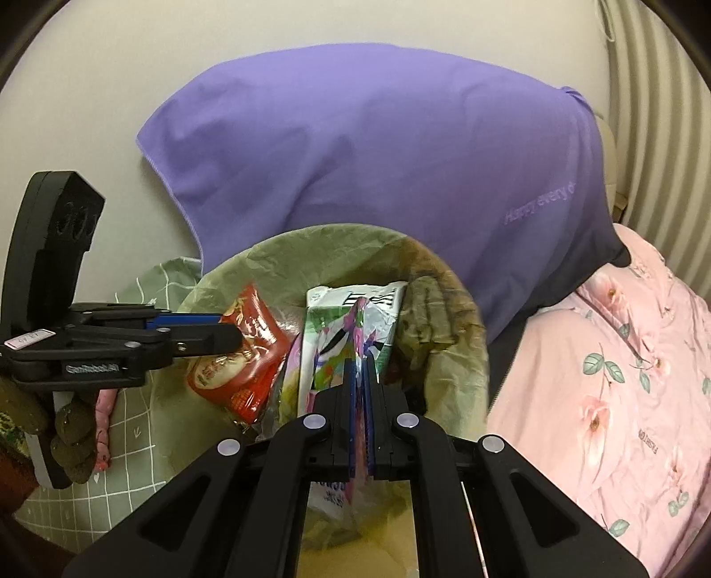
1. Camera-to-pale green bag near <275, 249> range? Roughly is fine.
Approximately 205 millimeters
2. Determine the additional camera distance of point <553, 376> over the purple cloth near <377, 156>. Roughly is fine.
Approximately 117 millimeters
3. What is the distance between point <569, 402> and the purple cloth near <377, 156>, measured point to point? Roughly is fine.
Approximately 465 millimeters
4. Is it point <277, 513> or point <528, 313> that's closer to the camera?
Point <277, 513>
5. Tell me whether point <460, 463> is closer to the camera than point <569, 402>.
Yes
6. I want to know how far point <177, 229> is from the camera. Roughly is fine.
Approximately 324 millimeters
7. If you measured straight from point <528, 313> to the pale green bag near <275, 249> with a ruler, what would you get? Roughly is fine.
Approximately 535 millimeters
